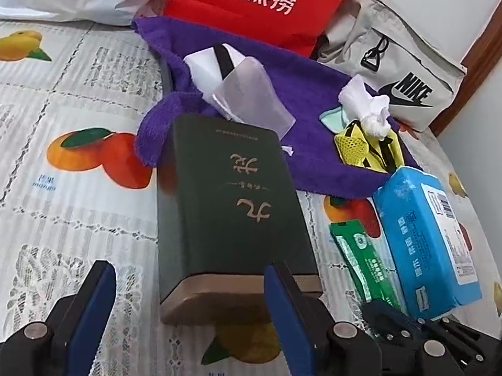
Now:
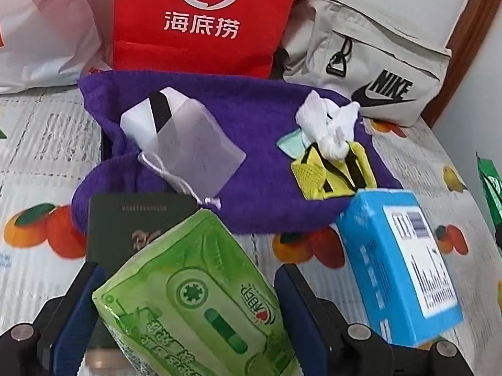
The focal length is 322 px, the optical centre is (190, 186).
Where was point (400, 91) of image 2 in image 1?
[420, 96]
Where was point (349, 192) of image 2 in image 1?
[383, 170]
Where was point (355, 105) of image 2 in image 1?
[386, 98]
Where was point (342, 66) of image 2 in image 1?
[376, 61]
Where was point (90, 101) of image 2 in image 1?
[150, 39]
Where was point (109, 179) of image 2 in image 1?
[182, 109]
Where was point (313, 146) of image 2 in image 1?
[356, 123]
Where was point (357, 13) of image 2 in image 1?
[396, 16]
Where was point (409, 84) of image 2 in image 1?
[428, 91]
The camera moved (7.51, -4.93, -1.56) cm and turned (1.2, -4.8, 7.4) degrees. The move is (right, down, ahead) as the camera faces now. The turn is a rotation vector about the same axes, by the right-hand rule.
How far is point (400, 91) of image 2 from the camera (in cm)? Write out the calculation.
Match in image 1: (420, 96)
Lens distortion: too large to triangulate
Depth ≈ 43.9 cm
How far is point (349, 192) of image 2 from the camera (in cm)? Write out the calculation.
Match in image 1: (383, 170)
Lens distortion: too large to triangulate
Depth ≈ 33.2 cm
